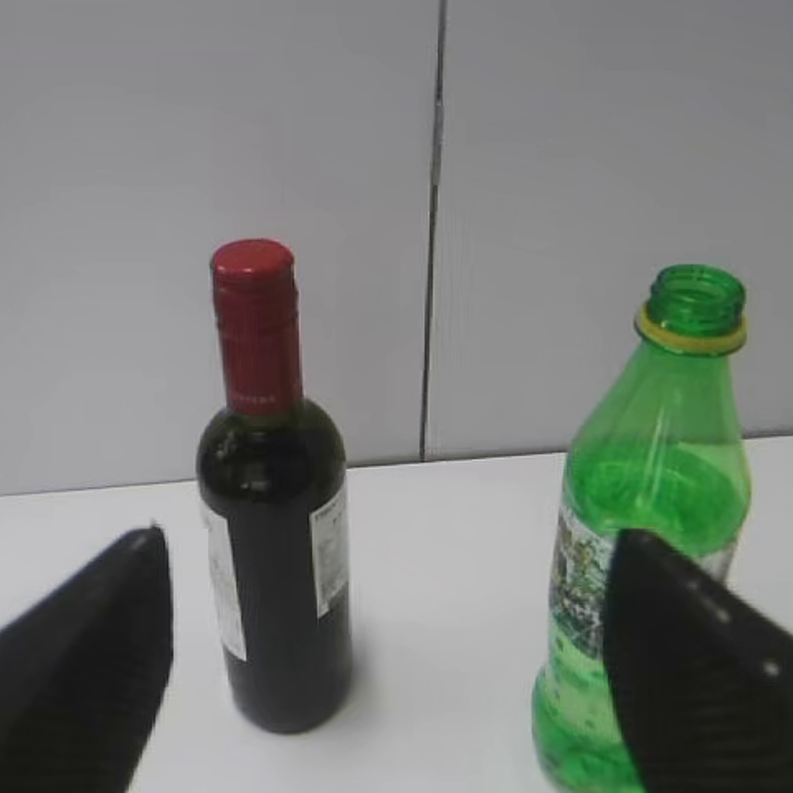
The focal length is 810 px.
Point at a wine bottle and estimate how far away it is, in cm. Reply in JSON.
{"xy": [270, 450], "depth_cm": 29.8}
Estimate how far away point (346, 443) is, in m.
0.515
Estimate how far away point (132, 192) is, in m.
0.415
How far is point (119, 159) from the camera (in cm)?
40.6
